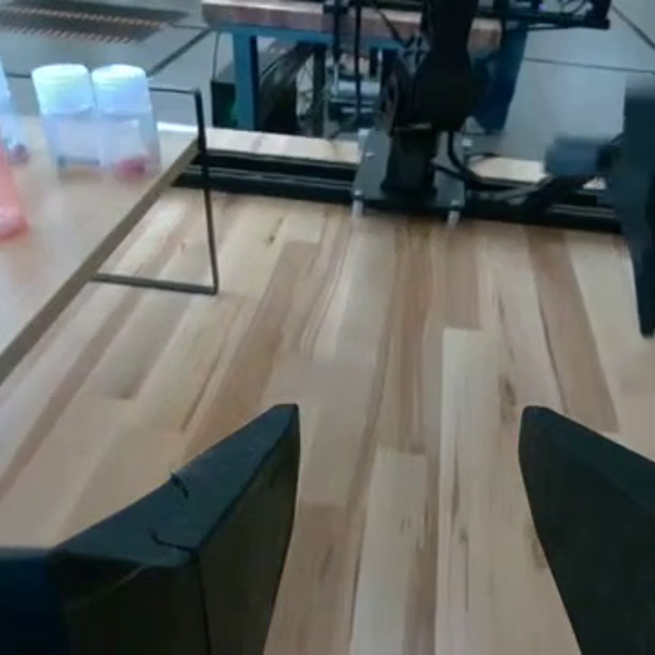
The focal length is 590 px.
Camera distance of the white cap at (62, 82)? The depth is 35.1 cm.
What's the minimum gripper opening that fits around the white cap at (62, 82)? Something like 3.0 cm.
